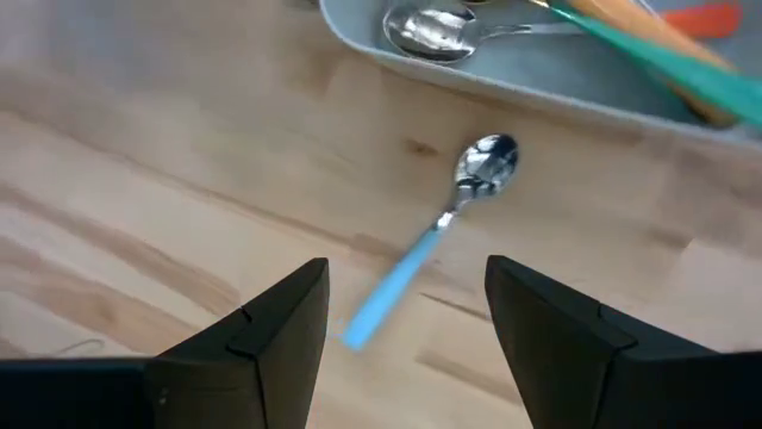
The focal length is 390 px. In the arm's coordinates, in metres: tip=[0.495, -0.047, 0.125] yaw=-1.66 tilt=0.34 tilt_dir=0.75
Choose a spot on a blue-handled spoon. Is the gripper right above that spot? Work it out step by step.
Blue-handled spoon: pixel (435, 232)
Going straight down, the gripper lands at: (451, 215)
Error right in the image: about -0.009 m
Error up in the image: about -0.011 m
Image right, in the arm's axes = (cos(yaw), sin(yaw)) = (cos(-1.66), sin(-1.66)) = (-0.089, -0.996)
Image up, in the arm's axes = (-sin(yaw), cos(yaw)) = (0.996, -0.089)
Move = error right * image right + error up * image up = -0.009 * (-0.089, -0.996) + (-0.011) * (0.996, -0.089) = (-0.010, 0.010) m
Target = tip + move = (0.495, -0.047) + (-0.010, 0.010) = (0.485, -0.037) m
Distance to move = sqrt((-0.010)^2 + 0.010^2) = 0.014 m
Lined up (within 0.02 m)? 0.014 < 0.02, so yes
